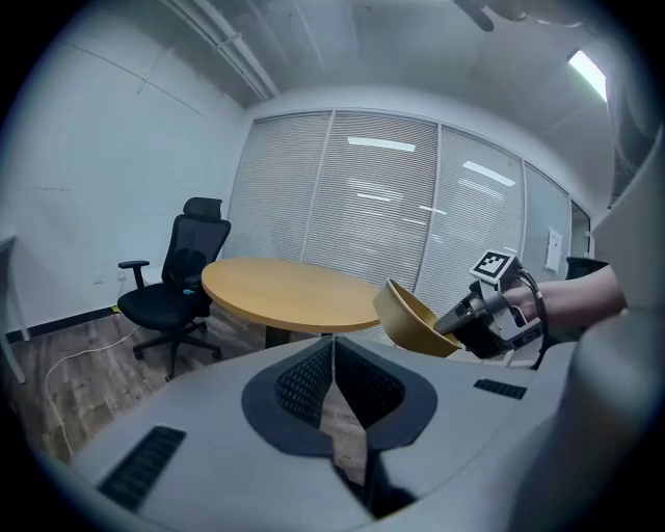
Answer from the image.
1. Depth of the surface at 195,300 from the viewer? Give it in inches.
Estimated at 31.0 inches.
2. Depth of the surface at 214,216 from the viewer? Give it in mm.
1060 millimetres from the camera.
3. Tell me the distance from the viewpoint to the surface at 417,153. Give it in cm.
Estimated at 126.7 centimetres.
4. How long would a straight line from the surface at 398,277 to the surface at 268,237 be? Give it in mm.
I get 1421 millimetres.
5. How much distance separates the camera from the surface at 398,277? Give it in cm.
Close to 140.8 centimetres.
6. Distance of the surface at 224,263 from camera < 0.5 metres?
Nope
